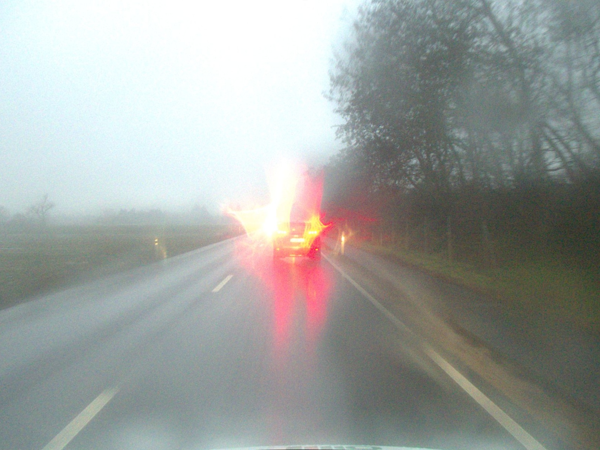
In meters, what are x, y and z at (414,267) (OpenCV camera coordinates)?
(4.48, 1.56, 23.53)

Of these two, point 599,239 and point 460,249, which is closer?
point 599,239

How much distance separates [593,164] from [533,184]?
533 centimetres

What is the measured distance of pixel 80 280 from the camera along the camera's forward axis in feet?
57.0

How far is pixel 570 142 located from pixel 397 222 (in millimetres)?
24243

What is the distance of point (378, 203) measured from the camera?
176ft

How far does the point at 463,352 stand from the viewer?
7752 mm

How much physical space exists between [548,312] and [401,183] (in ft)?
91.1

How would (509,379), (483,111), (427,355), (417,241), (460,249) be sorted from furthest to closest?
(417,241), (460,249), (483,111), (427,355), (509,379)

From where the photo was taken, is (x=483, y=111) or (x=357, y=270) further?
(x=483, y=111)

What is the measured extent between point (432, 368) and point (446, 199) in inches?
1113

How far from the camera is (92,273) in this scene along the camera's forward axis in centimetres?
1880

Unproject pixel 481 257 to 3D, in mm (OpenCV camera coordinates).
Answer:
(7066, 1203, 23546)

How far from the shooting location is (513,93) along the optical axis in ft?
56.4

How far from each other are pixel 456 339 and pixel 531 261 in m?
12.5

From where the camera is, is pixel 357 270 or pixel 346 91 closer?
pixel 357 270

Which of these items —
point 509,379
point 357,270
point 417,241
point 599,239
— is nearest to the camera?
point 509,379

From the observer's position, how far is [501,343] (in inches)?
342

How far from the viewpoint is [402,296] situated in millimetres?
13384

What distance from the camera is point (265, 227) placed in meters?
21.3

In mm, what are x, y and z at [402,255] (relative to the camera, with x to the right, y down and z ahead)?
(5113, 1443, 30264)

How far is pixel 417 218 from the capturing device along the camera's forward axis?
40825mm

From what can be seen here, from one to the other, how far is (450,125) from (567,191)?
818 centimetres
